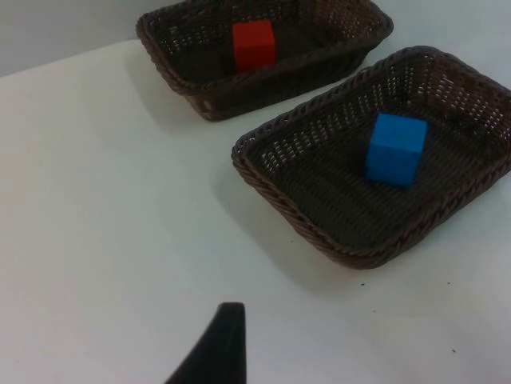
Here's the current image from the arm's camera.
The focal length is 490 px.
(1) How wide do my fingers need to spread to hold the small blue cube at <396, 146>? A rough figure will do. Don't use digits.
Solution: Five centimetres
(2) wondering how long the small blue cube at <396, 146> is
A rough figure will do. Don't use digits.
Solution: Seven centimetres
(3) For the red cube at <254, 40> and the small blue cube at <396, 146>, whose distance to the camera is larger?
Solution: The red cube
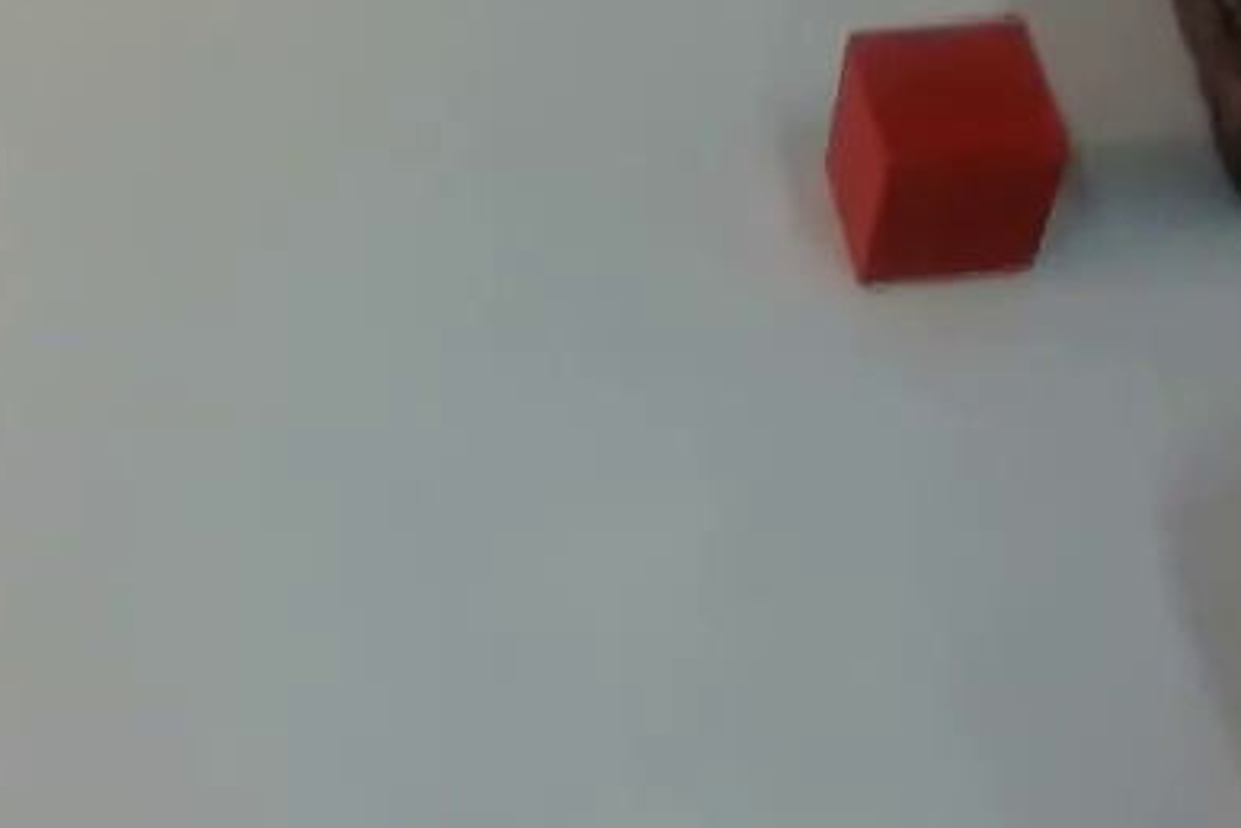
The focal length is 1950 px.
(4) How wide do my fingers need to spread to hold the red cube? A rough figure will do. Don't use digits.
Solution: Seven centimetres
